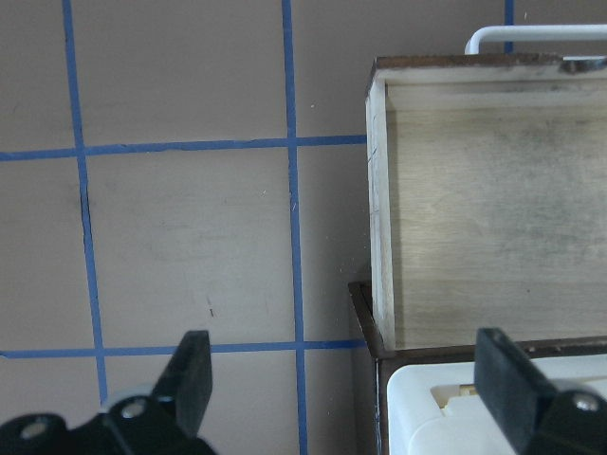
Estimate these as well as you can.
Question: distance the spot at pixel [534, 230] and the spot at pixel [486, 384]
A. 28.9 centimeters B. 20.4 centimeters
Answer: A. 28.9 centimeters

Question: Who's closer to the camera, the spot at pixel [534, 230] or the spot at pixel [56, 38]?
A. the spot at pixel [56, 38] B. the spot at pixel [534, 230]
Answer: B. the spot at pixel [534, 230]

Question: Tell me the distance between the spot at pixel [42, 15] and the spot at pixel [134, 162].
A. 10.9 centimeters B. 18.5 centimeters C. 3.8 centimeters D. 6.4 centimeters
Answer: B. 18.5 centimeters

